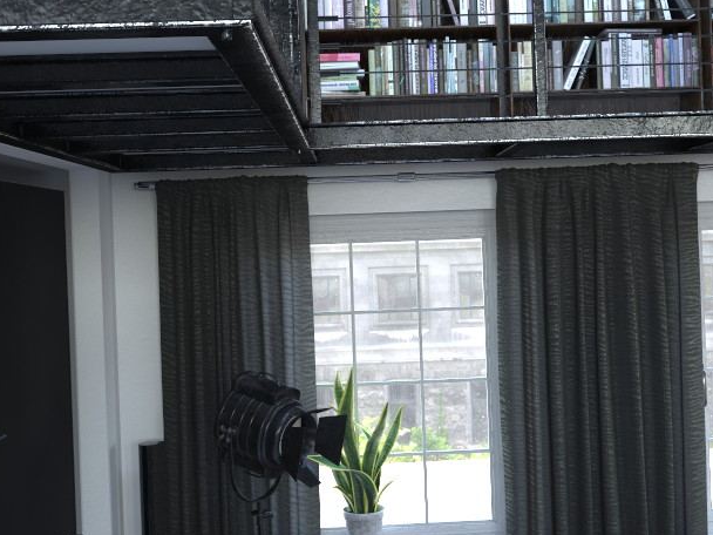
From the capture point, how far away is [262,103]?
8.41 ft

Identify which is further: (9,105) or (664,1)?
(664,1)

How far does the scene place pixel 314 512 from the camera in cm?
477

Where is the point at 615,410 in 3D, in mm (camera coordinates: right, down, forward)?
(1192, 656, 4763)

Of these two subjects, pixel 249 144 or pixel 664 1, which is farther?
pixel 664 1

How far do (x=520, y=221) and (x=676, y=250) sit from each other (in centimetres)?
74

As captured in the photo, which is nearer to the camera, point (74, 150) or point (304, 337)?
point (74, 150)

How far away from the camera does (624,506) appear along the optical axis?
478cm

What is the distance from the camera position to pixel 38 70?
2270 millimetres

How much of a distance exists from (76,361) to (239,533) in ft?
3.45

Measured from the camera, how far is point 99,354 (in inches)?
180

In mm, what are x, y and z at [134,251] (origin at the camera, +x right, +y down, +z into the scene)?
(-1017, -74, 4815)

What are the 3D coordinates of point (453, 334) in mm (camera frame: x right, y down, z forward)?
(465, 322, 4976)

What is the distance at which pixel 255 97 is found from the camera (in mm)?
2456

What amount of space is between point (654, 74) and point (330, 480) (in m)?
2.41

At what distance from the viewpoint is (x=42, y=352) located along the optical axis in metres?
4.08

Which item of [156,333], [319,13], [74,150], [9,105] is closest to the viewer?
[9,105]

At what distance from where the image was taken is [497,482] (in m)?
4.97

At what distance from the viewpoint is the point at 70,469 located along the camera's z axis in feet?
14.5

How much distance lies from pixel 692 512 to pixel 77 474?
274 centimetres

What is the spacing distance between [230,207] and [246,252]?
0.22 metres

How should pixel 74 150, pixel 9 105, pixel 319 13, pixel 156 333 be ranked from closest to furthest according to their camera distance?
pixel 9 105 < pixel 74 150 < pixel 319 13 < pixel 156 333

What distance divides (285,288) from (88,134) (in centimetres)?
159
